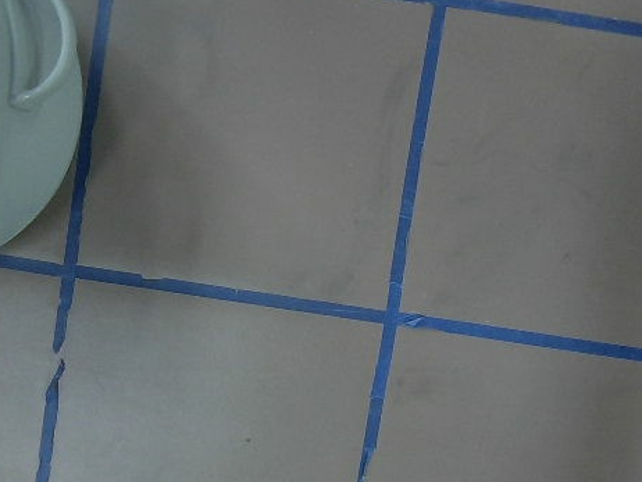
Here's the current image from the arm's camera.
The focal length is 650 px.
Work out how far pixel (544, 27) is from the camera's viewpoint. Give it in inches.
Looks like 18.7 inches.

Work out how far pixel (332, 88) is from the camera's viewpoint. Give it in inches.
Looks like 18.9 inches.

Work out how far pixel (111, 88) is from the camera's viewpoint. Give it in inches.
Looks like 19.1 inches.

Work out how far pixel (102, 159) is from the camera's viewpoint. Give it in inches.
Looks like 19.1 inches.

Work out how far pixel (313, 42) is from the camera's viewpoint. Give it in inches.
Looks like 18.9 inches.

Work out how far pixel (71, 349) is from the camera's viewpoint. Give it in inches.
Looks like 19.3 inches.

